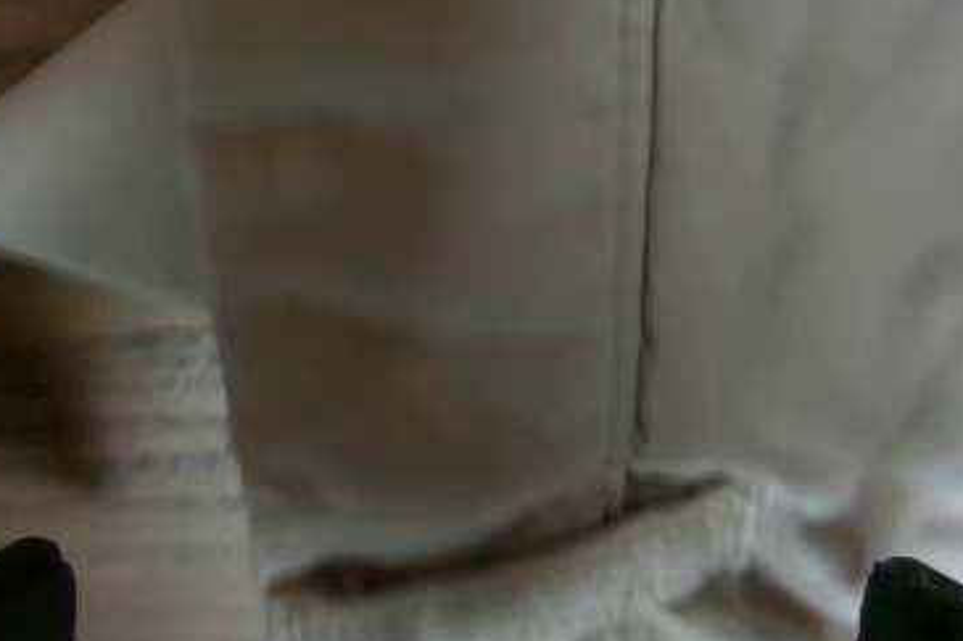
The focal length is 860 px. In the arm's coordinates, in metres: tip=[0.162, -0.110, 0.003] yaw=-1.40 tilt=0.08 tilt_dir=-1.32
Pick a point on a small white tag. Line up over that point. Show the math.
Small white tag: at (62, 167)
Spot straight below the gripper: (462, 573)
Gap right in the picture: about -0.039 m
Gap up in the picture: about 0.046 m
Picture right, in the arm's axes = (cos(yaw), sin(yaw)) = (cos(-1.40), sin(-1.40)) = (0.170, -0.985)
Picture up, in the arm's axes = (-sin(yaw), cos(yaw)) = (0.985, 0.170)
Move = gap right * picture right + gap up * picture up = -0.039 * (0.170, -0.985) + 0.046 * (0.985, 0.170) = (0.039, 0.046) m
Target = tip + move = (0.162, -0.110) + (0.039, 0.046) = (0.201, -0.064) m
Distance to move = sqrt(0.039^2 + 0.046^2) = 0.060 m
Already lined up (within 0.02 m)? 0.060 >= 0.02, so no
